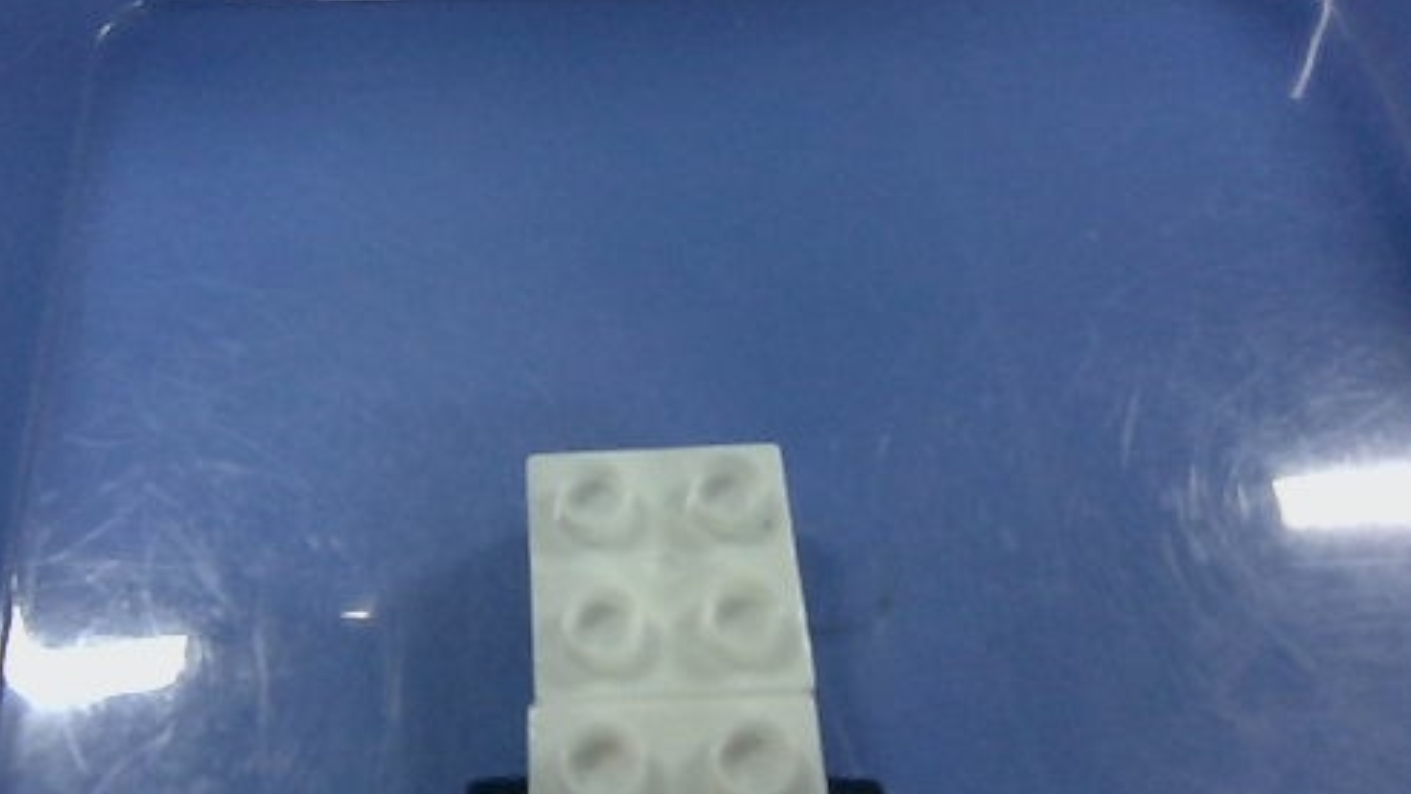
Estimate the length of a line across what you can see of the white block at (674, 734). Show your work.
True span ≈ 3.2 cm
Opposite edges: (530, 742), (818, 727)
Span in the image = √((818 - 530)² + (742 - 727)²) = 288 px
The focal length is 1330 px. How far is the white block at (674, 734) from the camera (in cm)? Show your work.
Depth = focal length · true span / span in the image = 1330 · 3.2 / 288 = 14.8 cm
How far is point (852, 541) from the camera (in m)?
0.18
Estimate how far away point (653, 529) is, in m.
0.16
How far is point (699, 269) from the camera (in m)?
0.21
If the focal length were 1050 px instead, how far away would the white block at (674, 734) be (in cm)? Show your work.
Depth = focal length · true span / span in the image = 1050 · 3.2 / 288 = 11.7 cm
